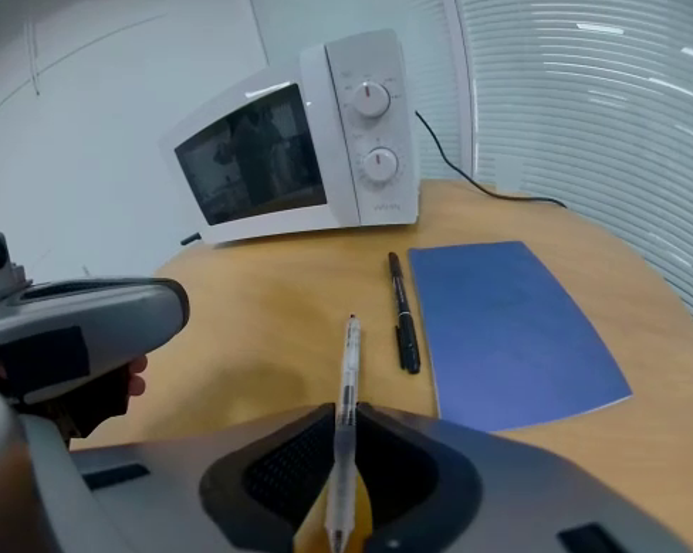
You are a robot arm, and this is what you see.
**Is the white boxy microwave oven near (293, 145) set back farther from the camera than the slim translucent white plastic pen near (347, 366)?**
yes

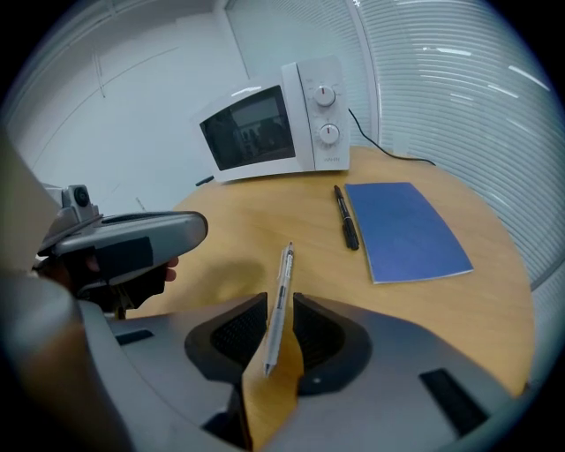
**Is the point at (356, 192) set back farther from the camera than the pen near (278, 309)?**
yes

